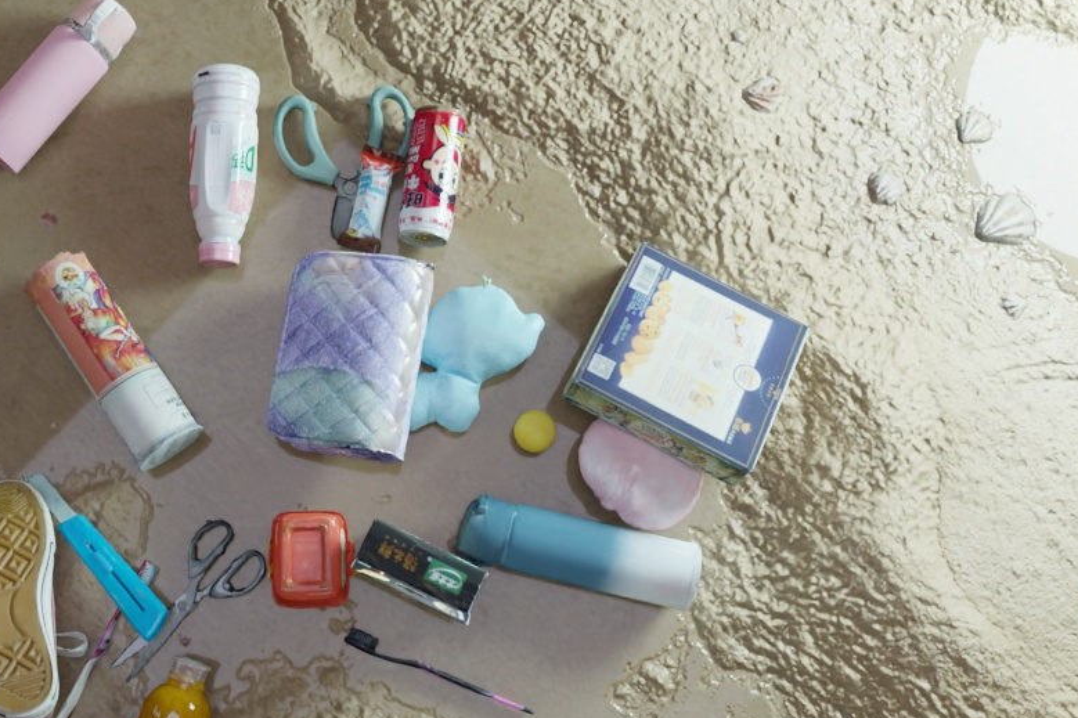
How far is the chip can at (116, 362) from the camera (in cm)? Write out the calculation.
Opposite edges: (49, 259), (175, 456)
Actual size parallel to the image plane ≈ 22.4 cm
Size in the image = sqrt((175 - 49)^2 + (456 - 259)^2) = 234 px
Focal length ≈ 1270 px
Distance = focal length * actual size / size in the image = 1270 * 22.4 / 234 = 121.6 cm
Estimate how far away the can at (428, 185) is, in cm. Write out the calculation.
Opposite edges: (441, 108), (423, 247)
Actual size parallel to the image plane ≈ 14.0 cm
Size in the image = sqrt((441 - 423)^2 + (247 - 108)^2) = 140 px
Distance = focal length * actual size / size in the image = 1270 * 14.0 / 140 = 127.0 cm
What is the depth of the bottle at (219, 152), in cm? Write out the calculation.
Opposite edges: (225, 63), (220, 266)
Actual size parallel to the image plane ≈ 20.2 cm
Size in the image = sqrt((225 - 220)^2 + (266 - 63)^2) = 203 px
Distance = focal length * actual size / size in the image = 1270 * 20.2 / 203 = 126.4 cm
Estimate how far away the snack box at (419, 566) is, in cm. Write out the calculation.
Opposite edges: (359, 543), (476, 598)
Actual size parallel to the image plane ≈ 11.7 cm
Size in the image = sqrt((476 - 359)^2 + (598 - 543)^2) = 129 px
Distance = focal length * actual size / size in the image = 1270 * 11.7 / 129 = 115.2 cm
